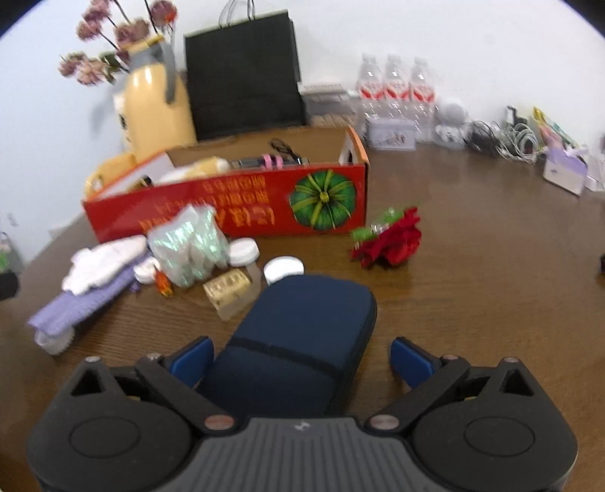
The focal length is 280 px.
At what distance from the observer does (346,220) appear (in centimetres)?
25.0

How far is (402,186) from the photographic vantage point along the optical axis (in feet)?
1.180

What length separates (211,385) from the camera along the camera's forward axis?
115 mm

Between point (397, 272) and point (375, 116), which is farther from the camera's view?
point (375, 116)

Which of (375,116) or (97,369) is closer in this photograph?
(97,369)

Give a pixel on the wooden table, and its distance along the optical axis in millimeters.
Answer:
(473,303), 179 millimeters

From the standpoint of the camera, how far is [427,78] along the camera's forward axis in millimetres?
493

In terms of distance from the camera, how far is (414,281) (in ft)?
0.668

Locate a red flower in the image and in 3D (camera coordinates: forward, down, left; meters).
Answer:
(393, 242), at (0.196, -0.022, -0.065)

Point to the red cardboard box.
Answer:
[235, 212]

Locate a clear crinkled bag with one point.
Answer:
(189, 242)

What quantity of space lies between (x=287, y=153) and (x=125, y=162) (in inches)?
16.22

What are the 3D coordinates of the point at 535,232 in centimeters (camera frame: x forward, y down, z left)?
(24.6, -4.8, -27.5)

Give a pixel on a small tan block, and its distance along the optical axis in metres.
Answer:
[227, 286], 0.199 metres

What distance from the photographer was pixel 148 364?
0.079 m

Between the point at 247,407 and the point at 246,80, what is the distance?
0.610 m

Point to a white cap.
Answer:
(284, 269)

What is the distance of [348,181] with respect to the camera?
0.739ft

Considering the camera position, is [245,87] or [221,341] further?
[245,87]

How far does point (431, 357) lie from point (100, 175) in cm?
62.7

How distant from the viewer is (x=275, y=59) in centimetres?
45.1

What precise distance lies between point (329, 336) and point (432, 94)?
25.57 inches

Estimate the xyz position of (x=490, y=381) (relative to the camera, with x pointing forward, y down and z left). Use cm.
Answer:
(6.7, 3.3, -5.7)
